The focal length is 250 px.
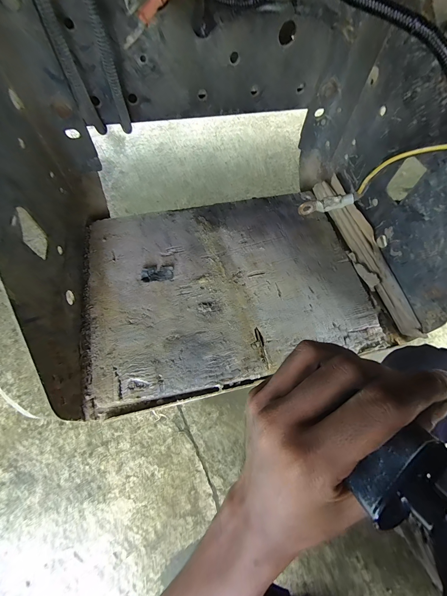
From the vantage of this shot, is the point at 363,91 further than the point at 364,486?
Yes

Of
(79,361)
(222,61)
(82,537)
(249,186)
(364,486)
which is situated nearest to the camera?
(364,486)

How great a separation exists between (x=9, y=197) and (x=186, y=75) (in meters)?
0.234

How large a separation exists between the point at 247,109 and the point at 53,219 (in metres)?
0.278

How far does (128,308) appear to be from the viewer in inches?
11.16

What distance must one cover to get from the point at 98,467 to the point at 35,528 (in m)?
0.156

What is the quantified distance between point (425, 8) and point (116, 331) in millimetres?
423

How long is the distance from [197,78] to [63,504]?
80.7cm

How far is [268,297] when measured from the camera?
11.85 inches

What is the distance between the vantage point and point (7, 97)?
0.712 ft

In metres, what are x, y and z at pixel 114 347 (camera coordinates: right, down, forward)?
(-0.113, 0.051, 0.262)

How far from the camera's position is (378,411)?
0.367 ft

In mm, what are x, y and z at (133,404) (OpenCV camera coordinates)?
(-90, 107, 252)

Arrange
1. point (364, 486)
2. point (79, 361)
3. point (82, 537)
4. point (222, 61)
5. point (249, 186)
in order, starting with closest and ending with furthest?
point (364, 486)
point (79, 361)
point (222, 61)
point (82, 537)
point (249, 186)

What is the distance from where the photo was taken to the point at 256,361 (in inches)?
10.44

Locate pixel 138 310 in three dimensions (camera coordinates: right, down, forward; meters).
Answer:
(-0.095, 0.014, 0.283)

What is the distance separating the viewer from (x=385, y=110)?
0.932 feet

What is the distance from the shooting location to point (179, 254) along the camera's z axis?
1.067 feet

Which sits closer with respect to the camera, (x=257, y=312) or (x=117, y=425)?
(x=257, y=312)

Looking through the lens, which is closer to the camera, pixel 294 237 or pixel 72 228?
pixel 72 228

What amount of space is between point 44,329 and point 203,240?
0.206 metres

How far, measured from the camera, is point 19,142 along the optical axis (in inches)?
8.77

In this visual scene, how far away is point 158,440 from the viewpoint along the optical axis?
1.902ft
